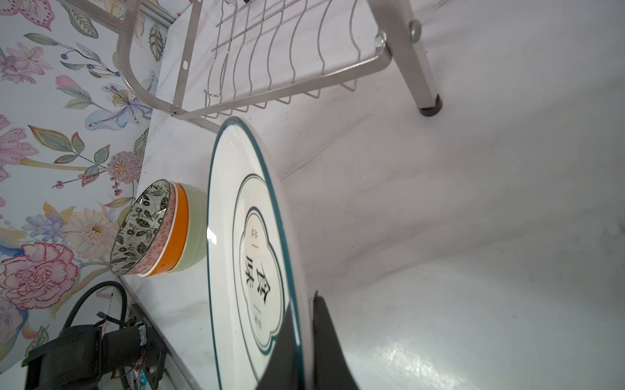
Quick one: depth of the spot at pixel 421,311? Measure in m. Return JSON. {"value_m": 0.159}
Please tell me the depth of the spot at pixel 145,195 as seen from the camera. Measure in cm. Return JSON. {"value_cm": 31.7}
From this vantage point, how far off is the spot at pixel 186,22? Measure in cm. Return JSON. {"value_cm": 58.2}
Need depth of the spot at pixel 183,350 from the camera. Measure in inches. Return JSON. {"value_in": 14.0}
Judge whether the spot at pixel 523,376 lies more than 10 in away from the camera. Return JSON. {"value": false}
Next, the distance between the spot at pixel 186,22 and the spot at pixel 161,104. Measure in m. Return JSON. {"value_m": 0.433}
